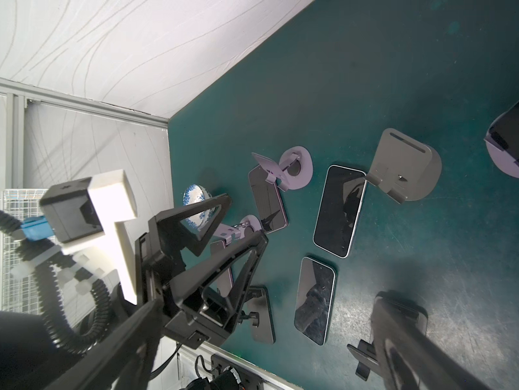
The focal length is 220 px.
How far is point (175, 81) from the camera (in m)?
0.643
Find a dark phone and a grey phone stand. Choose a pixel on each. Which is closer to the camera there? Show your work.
Dark phone: at (271, 215), depth ≈ 50.5 cm
Grey phone stand: at (406, 167), depth ≈ 26.8 cm
Comparison: 26.8 < 50.5
Closer to the camera: grey phone stand
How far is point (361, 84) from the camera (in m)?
0.382
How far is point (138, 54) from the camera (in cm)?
52.4
